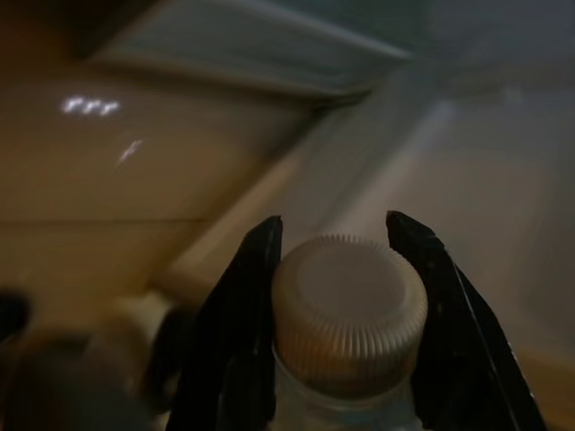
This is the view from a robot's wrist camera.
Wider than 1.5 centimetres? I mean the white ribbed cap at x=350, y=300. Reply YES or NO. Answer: YES
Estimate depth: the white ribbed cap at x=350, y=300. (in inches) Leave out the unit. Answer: 2.7
